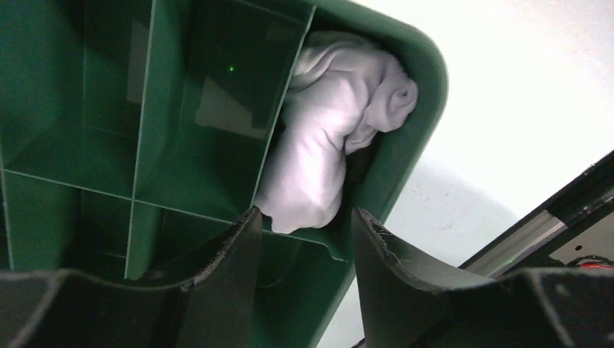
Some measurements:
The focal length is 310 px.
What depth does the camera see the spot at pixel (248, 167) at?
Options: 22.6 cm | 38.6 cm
22.6 cm
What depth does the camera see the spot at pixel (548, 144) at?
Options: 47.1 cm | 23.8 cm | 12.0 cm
23.8 cm
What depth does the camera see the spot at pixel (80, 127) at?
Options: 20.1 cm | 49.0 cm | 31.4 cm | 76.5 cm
20.1 cm
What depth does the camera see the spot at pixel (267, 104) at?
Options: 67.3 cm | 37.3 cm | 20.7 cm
20.7 cm
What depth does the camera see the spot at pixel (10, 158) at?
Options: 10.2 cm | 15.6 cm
15.6 cm
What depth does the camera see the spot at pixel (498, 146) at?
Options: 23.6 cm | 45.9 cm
23.6 cm
